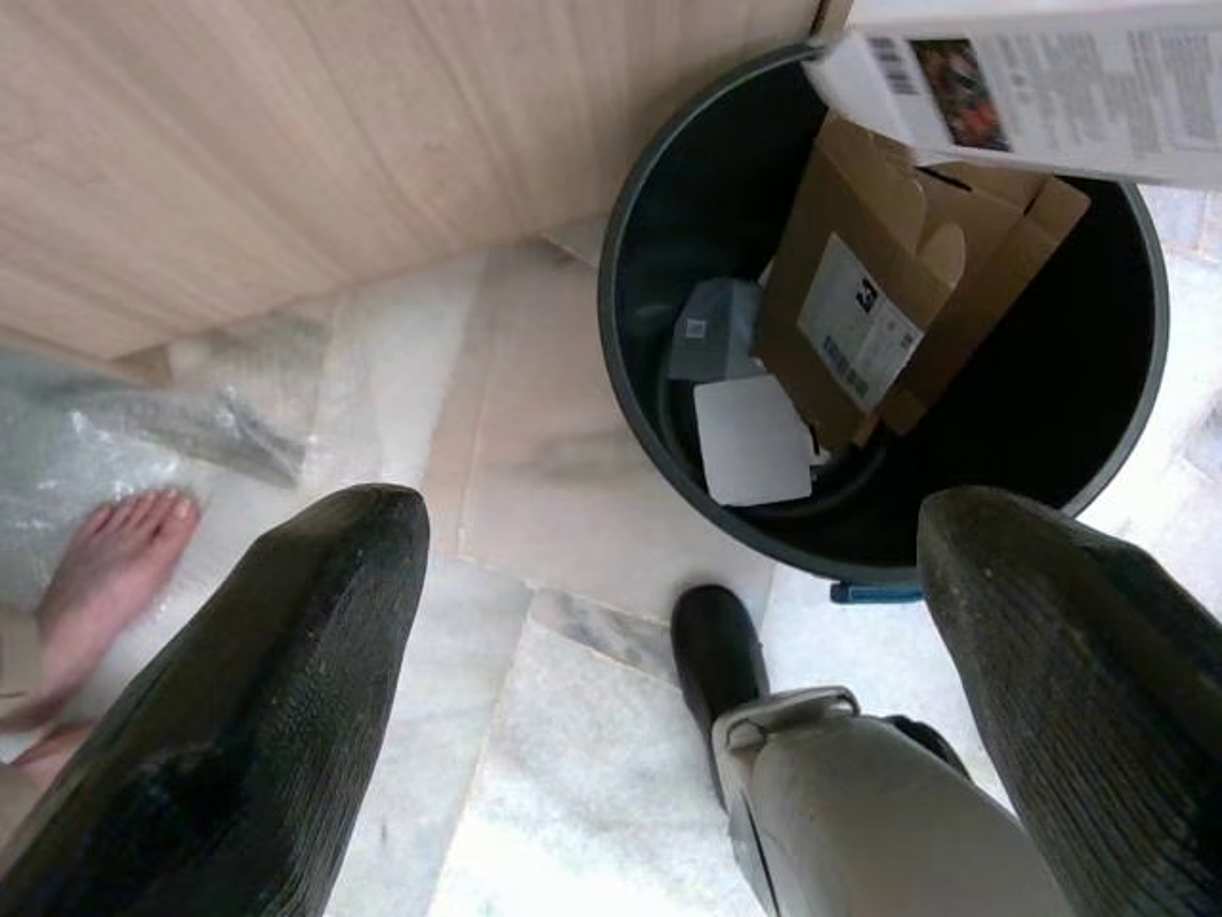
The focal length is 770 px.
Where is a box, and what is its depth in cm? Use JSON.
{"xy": [902, 266], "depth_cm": 42.8}
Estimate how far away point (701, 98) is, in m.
0.378
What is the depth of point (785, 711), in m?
0.328
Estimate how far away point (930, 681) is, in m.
0.630
